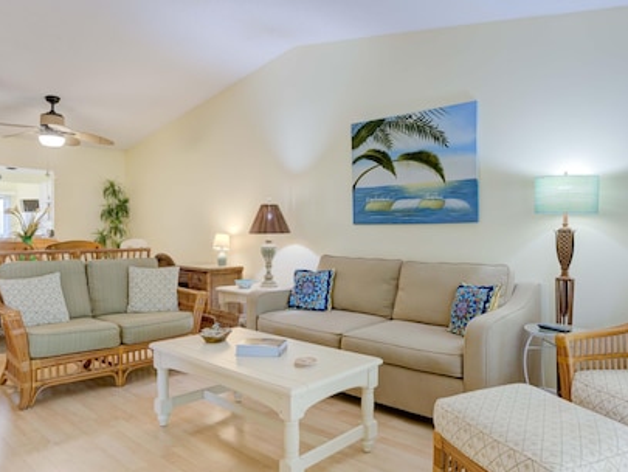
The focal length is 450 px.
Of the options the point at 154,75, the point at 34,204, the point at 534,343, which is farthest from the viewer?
the point at 34,204

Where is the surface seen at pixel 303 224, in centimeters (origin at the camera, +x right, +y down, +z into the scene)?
(-9, -12, 453)

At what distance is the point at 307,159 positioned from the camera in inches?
176

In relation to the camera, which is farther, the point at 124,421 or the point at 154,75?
the point at 154,75

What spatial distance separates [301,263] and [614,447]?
3.36 metres

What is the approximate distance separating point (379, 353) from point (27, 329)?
2315 mm

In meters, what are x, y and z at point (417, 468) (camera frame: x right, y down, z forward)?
(0.52, 1.14, 2.17)

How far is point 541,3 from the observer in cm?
269

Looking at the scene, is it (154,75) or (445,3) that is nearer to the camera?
(445,3)

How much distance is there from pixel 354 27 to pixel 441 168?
4.50ft

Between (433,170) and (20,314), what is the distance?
309 centimetres

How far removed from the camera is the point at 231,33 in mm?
4034

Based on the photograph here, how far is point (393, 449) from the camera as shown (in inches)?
93.6

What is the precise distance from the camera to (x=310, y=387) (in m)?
2.04

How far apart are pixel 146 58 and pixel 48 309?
2.49 m

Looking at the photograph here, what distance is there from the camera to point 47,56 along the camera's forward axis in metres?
4.24

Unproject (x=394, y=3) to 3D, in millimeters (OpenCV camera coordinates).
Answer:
(564, -1588, 3008)

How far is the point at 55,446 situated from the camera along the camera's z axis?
2.54m

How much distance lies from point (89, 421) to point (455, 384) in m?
2.19

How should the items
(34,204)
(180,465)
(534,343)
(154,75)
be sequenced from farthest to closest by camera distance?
(34,204) → (154,75) → (534,343) → (180,465)

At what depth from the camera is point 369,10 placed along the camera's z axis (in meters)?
3.20

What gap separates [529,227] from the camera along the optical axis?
300cm
